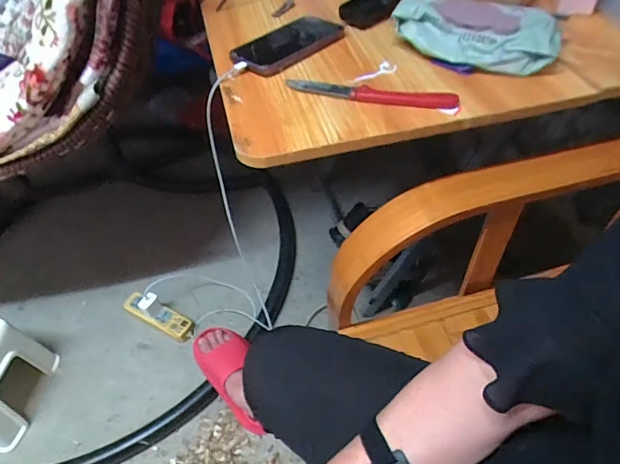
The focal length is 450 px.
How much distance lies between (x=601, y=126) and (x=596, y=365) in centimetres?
95.0

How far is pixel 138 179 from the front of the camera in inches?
58.04

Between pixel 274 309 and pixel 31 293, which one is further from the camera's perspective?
pixel 31 293

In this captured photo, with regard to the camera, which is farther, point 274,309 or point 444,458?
point 274,309

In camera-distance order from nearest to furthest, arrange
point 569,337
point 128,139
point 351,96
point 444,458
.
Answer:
point 569,337 < point 444,458 < point 351,96 < point 128,139

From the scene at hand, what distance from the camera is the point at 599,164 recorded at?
578 millimetres

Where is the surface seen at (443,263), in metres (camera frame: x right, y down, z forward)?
(0.319, 0.076, 1.074)

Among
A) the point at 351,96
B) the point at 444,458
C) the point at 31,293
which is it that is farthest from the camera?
the point at 31,293

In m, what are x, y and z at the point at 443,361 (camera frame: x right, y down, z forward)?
(0.121, 0.118, 0.405)

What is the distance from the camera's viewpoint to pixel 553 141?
3.603 ft

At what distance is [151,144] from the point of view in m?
1.569

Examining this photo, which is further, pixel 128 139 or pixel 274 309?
pixel 128 139

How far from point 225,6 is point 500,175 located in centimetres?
51.7

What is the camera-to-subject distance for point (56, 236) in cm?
141.4

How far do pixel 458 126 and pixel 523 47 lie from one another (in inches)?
4.94

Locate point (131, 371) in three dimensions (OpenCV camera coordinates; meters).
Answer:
(-0.412, 0.323, 1.033)

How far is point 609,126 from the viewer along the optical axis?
3.551ft

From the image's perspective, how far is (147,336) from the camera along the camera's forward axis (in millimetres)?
1081

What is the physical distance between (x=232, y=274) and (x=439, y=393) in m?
0.823

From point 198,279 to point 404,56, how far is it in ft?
2.567

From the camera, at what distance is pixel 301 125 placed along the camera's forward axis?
502mm

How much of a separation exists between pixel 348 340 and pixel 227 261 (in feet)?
2.196

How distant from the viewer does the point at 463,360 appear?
39.4 centimetres
